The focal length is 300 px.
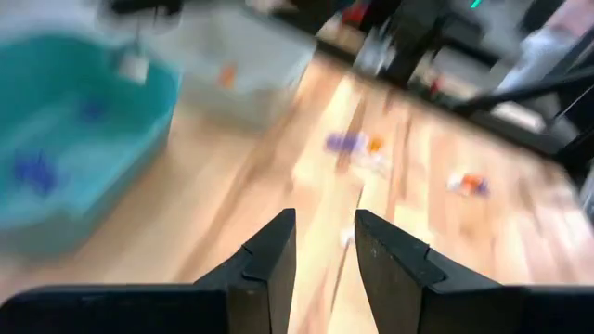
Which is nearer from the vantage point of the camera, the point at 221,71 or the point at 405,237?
the point at 405,237

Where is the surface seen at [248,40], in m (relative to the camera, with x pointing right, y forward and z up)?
(-0.075, 0.440, 0.190)

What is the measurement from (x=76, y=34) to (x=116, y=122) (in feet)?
0.29

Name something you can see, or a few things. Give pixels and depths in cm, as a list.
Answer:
- teal bin (65, 149): 28.6 cm
- trinkets (357, 143): 43.1 cm
- grey bin (237, 59): 46.4 cm
- table (279, 167): 35.7 cm

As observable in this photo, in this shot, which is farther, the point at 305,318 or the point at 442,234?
the point at 442,234

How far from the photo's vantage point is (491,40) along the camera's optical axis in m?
0.78

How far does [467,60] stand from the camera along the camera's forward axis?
2.658 ft

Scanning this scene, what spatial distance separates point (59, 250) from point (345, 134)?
0.35 m

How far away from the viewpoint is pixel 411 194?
0.39 metres

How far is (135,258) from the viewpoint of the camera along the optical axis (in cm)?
24.3

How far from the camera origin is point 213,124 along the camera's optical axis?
0.37 m

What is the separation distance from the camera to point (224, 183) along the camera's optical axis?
318 mm

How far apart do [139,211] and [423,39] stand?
0.48 metres

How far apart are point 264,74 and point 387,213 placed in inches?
10.82

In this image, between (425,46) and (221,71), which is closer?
(221,71)

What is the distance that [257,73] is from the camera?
46.4 cm

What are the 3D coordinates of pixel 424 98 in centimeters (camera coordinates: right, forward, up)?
(23.6, 56.5, 13.4)

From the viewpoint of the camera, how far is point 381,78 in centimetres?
57.5
